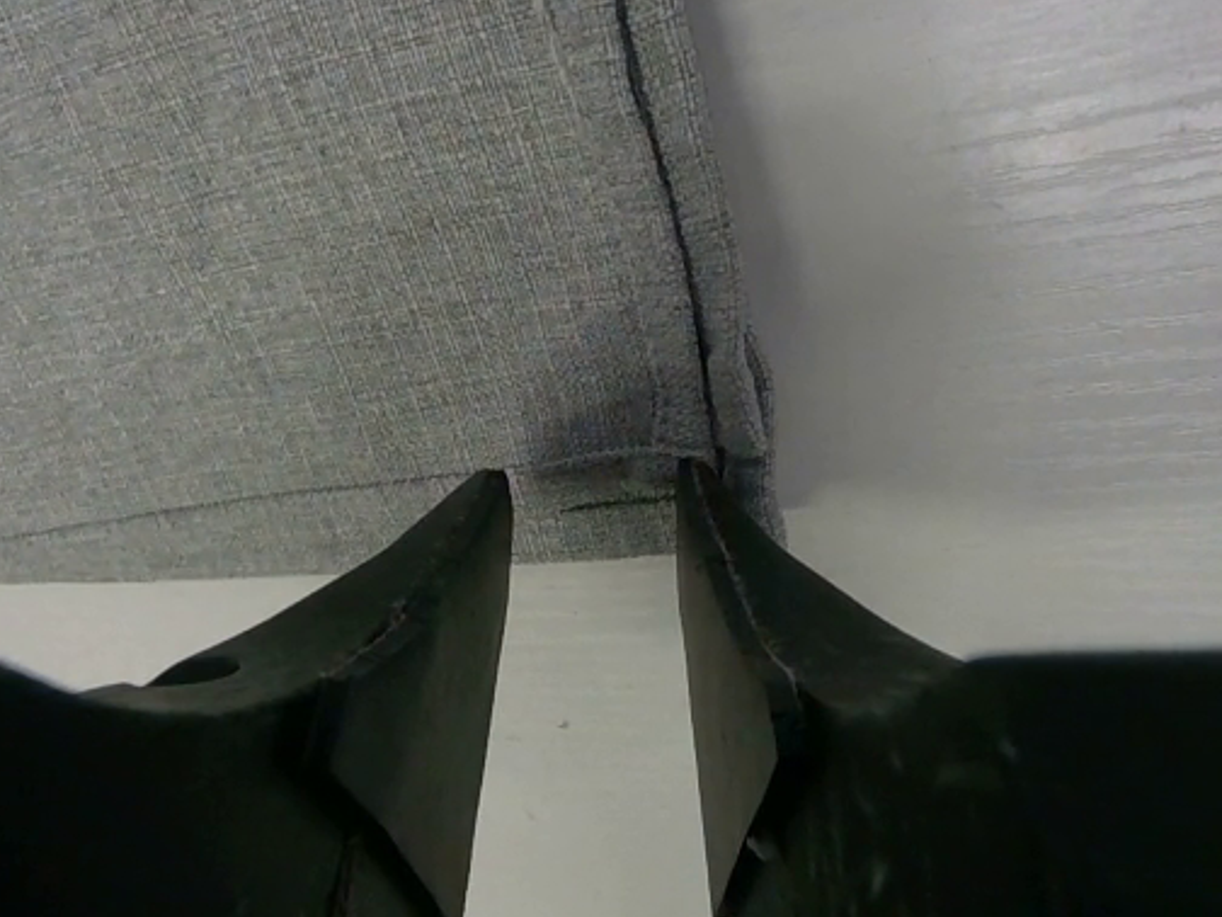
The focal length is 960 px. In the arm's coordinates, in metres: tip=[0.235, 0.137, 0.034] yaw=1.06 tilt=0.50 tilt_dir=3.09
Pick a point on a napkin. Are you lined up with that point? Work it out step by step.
Napkin: at (260, 144)
Where the gripper would land: (604, 464)
Error right in the image ≈ -0.052 m
Error up in the image ≈ 0.051 m
Image right, in the arm's axes = (cos(yaw), sin(yaw)) = (cos(1.06), sin(1.06)) = (0.489, 0.872)
Image up, in the arm's axes = (-sin(yaw), cos(yaw)) = (-0.872, 0.489)
Move = error right × image right + error up × image up = -0.052 × (0.489, 0.872) + 0.051 × (-0.872, 0.489) = (-0.070, -0.020) m
New position = tip + move = (0.235, 0.137) + (-0.070, -0.020) = (0.165, 0.117) m
Length of the move = √((-0.070)² + (-0.020)²) = 0.073 m
Lined up (within 0.02 m)? 0.073 ≥ 0.02, so no
